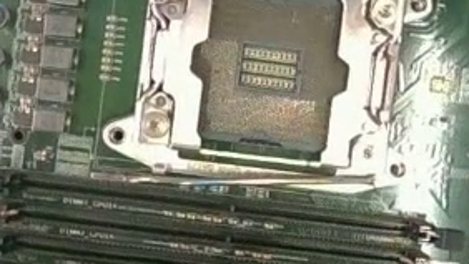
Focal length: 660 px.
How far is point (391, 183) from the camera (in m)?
0.222
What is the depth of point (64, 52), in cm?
21.2
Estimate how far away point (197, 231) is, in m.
0.216
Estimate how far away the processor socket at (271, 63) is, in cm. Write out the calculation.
Actual size ≈ 8.4 cm
Edge pixels: (143, 56), (399, 71)
Size in the image = √((399 − 143)² + (71 − 56)²) = 256 px
Depth = focal length × actual size ÷ size in the image = 660 × 8.4 ÷ 256 = 21.7 cm
